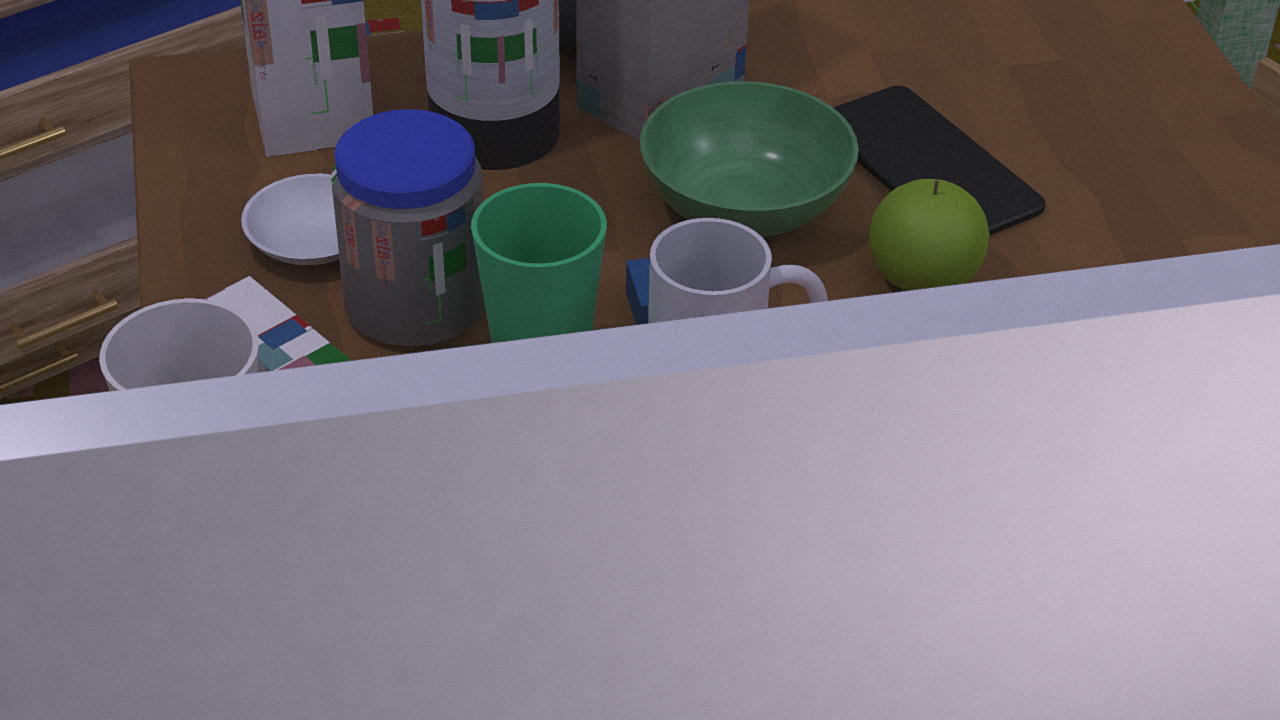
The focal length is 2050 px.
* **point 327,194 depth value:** 1.32m
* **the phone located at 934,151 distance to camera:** 1.37m
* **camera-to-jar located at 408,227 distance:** 1.16m
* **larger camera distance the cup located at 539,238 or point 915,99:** Point 915,99
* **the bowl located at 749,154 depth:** 1.36m
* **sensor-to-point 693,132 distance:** 1.35m
